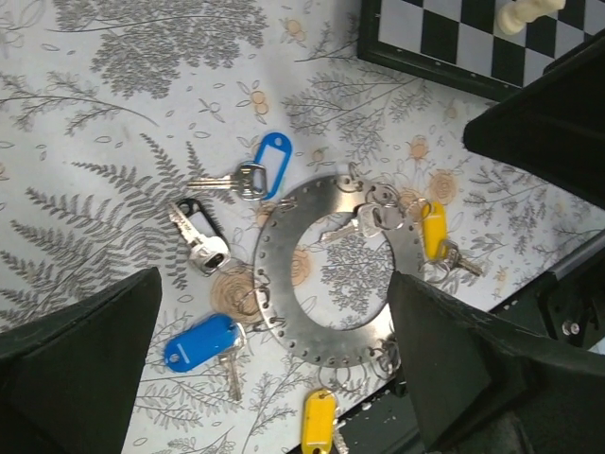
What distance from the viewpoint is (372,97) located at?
1.040 ft

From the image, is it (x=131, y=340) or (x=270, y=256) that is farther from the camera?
(x=270, y=256)

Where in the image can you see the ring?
[331, 336]

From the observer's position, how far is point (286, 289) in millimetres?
280

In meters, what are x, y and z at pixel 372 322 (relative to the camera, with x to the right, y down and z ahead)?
(0.052, 0.071, 0.307)

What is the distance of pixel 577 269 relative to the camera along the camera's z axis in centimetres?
39.5

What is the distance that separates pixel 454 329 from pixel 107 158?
21.9 centimetres

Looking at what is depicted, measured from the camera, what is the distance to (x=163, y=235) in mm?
250

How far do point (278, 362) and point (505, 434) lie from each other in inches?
8.52

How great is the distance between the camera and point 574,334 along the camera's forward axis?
0.382 metres

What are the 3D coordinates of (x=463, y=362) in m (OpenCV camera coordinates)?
(0.036, 0.030, 0.092)

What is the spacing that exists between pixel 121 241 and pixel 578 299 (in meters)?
0.397

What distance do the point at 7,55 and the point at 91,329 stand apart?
0.210 meters

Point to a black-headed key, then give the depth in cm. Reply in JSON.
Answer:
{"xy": [194, 235], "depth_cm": 25.4}

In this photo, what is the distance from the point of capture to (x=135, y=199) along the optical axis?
0.801 feet

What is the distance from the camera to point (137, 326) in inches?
4.86

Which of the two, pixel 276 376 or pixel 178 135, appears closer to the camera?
pixel 178 135

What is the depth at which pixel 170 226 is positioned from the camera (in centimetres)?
25.2

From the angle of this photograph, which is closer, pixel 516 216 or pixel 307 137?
pixel 307 137
